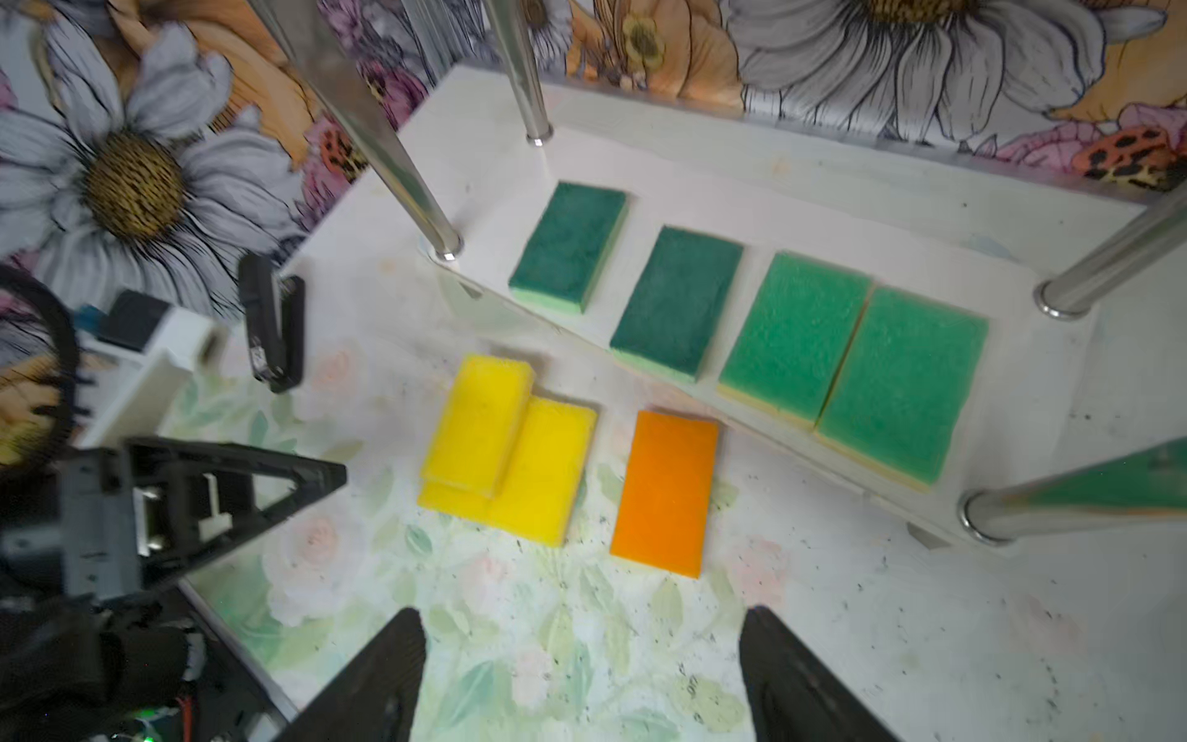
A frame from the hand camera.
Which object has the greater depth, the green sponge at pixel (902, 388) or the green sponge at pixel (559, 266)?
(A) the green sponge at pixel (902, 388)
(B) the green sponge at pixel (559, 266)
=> (B) the green sponge at pixel (559, 266)
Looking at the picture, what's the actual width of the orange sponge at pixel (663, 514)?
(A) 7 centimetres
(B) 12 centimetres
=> (A) 7 centimetres
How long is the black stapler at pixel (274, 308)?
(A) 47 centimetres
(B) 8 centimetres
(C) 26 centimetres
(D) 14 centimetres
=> (D) 14 centimetres
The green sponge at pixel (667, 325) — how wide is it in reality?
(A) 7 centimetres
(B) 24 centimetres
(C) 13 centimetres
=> (A) 7 centimetres
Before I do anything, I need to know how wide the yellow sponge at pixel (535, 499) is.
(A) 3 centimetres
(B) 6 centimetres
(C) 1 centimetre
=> (B) 6 centimetres
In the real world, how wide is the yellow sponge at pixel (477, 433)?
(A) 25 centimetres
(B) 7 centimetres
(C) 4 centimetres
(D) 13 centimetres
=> (B) 7 centimetres
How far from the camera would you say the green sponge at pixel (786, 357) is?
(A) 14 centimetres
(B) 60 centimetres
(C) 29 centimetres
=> (C) 29 centimetres
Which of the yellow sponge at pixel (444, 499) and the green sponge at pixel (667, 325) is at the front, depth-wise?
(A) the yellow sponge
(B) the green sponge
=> (B) the green sponge
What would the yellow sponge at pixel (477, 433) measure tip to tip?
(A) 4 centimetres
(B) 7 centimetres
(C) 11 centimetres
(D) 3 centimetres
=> (C) 11 centimetres
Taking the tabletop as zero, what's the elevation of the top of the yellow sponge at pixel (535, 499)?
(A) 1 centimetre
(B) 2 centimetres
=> (B) 2 centimetres
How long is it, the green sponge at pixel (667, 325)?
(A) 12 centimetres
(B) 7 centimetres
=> (A) 12 centimetres
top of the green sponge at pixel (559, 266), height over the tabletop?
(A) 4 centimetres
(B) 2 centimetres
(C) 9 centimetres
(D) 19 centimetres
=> (C) 9 centimetres
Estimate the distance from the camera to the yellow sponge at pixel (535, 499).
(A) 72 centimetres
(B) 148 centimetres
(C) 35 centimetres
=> (C) 35 centimetres
